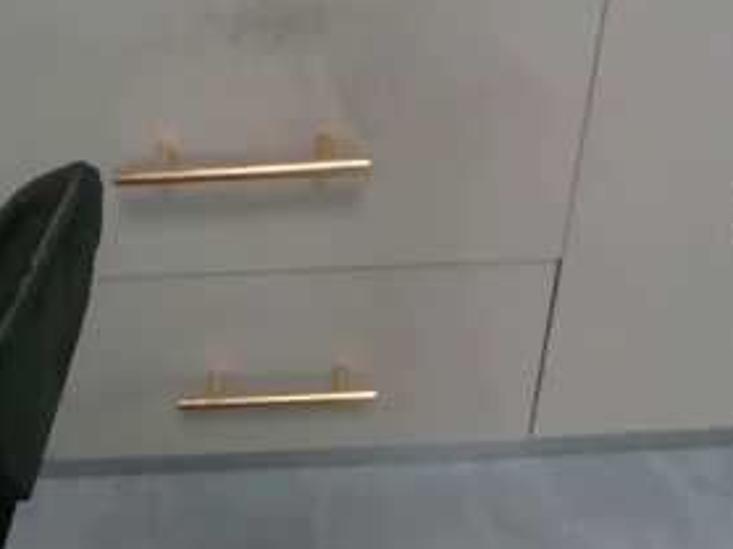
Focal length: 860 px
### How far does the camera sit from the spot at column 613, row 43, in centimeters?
46.3 centimeters or so.

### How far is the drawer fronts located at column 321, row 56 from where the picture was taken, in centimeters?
Roughly 46.3 centimeters.

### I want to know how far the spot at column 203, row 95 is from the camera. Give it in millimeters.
Maybe 480 millimeters.

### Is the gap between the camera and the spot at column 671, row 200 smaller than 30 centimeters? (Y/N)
N

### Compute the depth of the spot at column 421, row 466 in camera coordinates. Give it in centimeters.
I'd say 81.0 centimeters.

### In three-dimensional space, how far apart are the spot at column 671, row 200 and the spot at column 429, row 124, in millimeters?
I get 174 millimeters.

